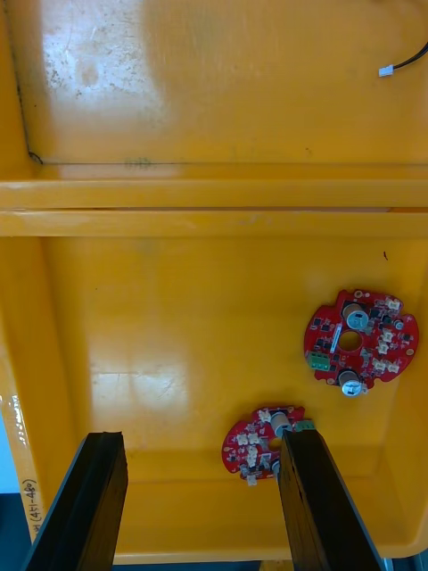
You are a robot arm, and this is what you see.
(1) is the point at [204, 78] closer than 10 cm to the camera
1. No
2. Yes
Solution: 1
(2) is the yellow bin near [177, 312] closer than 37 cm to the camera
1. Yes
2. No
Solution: 1
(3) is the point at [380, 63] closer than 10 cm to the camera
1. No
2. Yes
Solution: 1
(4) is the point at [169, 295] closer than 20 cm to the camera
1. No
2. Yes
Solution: 1
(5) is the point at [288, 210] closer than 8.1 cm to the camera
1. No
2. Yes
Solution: 1
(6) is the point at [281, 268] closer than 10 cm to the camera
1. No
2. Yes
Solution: 1
